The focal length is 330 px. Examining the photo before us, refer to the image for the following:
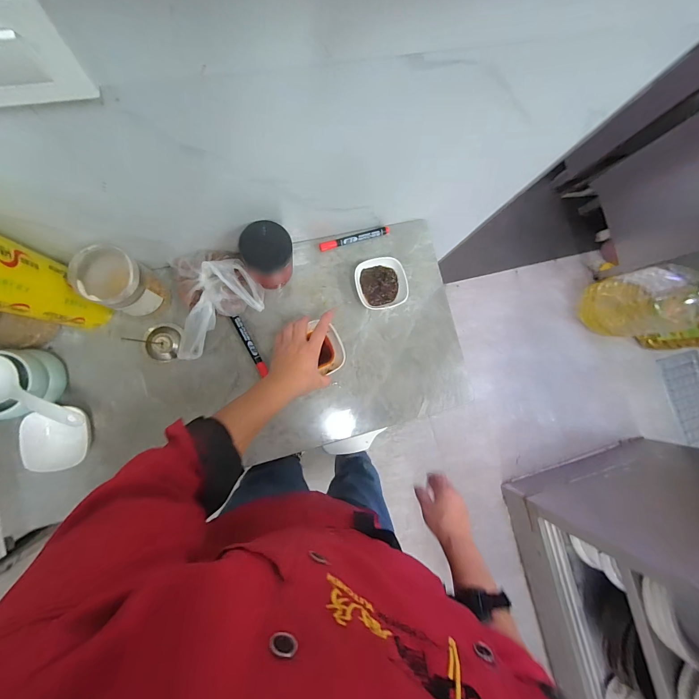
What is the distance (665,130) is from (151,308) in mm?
1672

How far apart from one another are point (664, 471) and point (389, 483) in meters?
1.06

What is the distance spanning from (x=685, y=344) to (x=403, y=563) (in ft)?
5.83

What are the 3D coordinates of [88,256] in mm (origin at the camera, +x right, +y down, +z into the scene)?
(-372, -133, 466)

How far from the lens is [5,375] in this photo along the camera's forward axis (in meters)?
0.49

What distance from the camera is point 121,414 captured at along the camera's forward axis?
0.58 m

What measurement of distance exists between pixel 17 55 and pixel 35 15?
0.106ft

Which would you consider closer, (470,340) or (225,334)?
(225,334)

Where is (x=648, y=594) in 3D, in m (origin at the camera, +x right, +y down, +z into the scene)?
(0.825, 0.676, 0.955)

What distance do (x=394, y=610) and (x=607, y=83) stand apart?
2.236ft

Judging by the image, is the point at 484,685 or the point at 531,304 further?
the point at 531,304

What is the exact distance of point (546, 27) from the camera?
45.4cm

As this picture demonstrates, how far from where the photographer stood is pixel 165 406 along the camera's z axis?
0.59 m

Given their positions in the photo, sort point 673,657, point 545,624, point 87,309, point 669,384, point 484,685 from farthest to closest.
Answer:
point 669,384 → point 545,624 → point 673,657 → point 87,309 → point 484,685

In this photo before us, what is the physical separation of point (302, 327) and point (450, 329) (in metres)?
0.31

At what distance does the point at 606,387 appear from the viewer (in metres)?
1.67

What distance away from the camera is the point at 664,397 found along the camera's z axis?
167.6cm

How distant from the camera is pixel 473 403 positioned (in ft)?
4.93

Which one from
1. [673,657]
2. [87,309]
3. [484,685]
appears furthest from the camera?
[673,657]

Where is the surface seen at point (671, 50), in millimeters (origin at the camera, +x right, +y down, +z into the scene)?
(386, -360, 401)

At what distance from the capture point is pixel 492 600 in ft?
1.43

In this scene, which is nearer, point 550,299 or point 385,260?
point 385,260

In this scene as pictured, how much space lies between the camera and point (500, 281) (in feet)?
5.14
